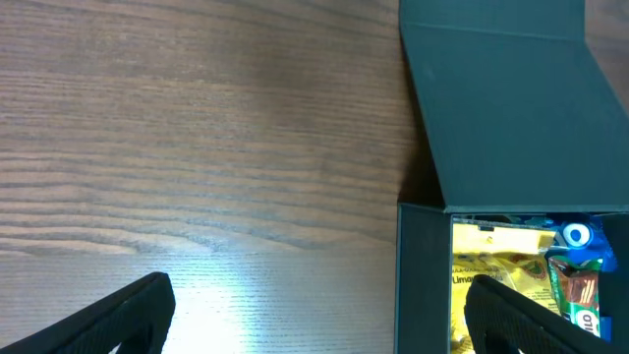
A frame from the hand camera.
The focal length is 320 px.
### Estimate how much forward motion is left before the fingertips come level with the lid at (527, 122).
Roughly 18.1 cm.

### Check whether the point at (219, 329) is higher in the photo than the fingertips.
Nope.

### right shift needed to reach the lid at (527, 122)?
Yep.

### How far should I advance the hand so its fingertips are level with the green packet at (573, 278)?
Roughly 10.9 cm.

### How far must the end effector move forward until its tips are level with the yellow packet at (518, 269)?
Roughly 11.7 cm.

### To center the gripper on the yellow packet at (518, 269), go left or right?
Right.

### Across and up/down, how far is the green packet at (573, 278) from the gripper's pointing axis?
Right: 19.3 cm and down: 10.0 cm.

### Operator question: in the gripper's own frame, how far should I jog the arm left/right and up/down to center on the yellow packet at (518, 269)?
Right: 15.6 cm and down: 9.9 cm.

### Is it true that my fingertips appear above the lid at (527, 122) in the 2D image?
Nope.

